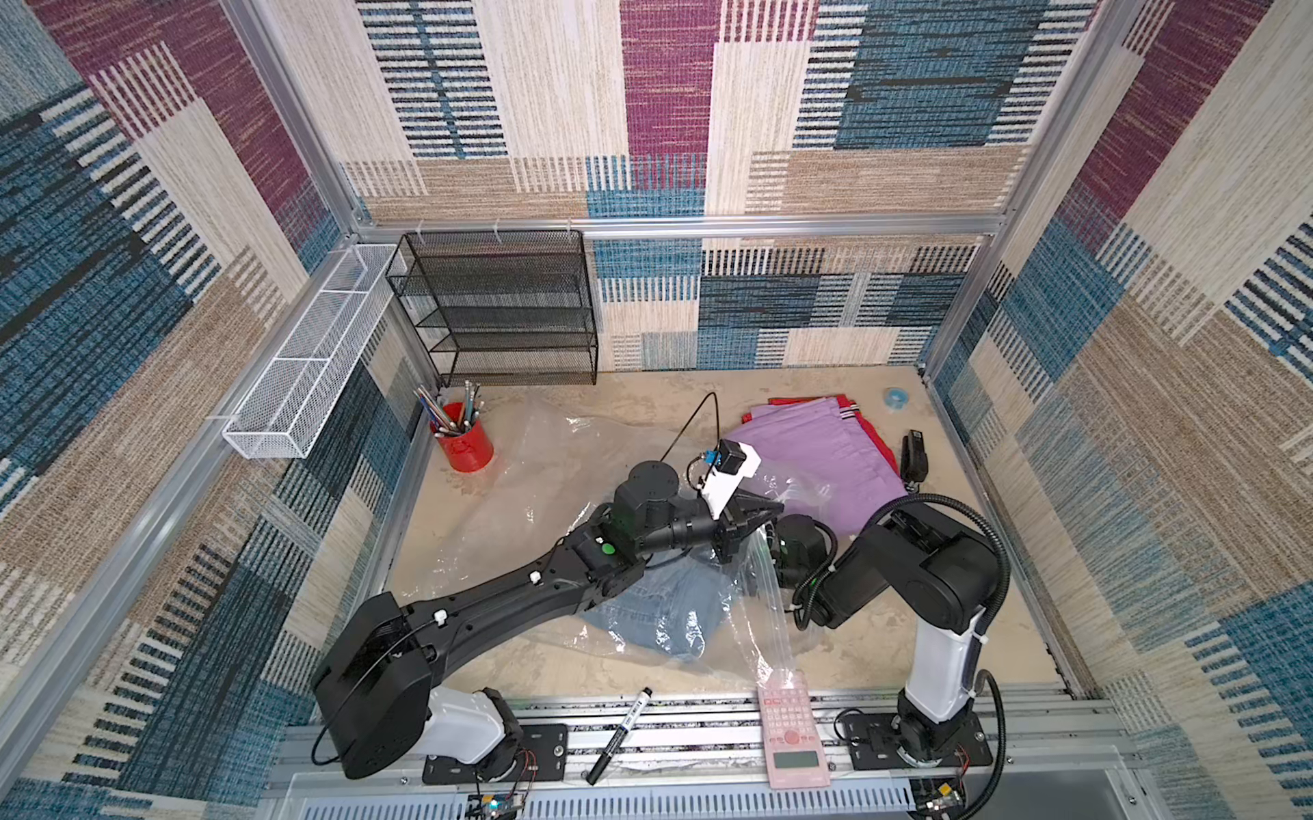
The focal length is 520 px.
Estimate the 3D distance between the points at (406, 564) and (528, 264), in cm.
62.1
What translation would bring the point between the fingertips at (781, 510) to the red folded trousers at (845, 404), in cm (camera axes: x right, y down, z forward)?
23.2, -15.5, 42.2
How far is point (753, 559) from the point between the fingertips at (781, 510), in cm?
8.0
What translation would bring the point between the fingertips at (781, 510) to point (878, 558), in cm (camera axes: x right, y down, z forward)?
7.6, 3.3, -12.0
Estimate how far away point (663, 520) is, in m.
0.584
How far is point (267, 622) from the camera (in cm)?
74.3
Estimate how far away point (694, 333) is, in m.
1.191
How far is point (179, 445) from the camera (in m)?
0.610
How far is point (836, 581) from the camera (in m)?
0.701
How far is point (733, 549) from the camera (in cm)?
62.3
